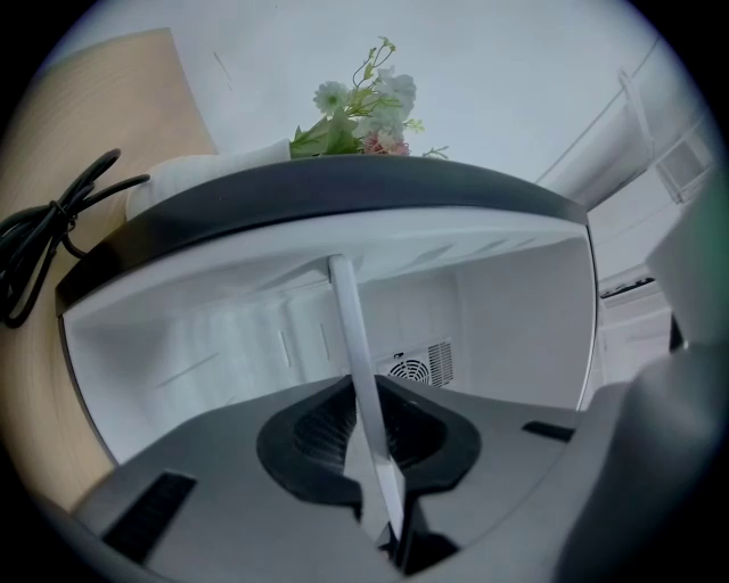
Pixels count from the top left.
How far back from the lens is point (223, 358)? Report lengths in cm.

18.8 centimetres.

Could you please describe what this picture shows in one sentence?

A wide-angle view from a gripper shows the white interior of an open, box-like appliance with a dark rim, with a bundled black cable on a wooden surface to the left and flowers behind it.

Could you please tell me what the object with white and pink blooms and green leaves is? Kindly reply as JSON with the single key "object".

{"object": "bunch of flowers"}

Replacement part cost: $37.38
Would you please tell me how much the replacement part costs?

The replacement part costs $37.38.

Tell me the distance from the camera to the point at (355, 366). Report lengths in cm.

8.0 centimetres.

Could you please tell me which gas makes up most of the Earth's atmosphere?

Nitrogen

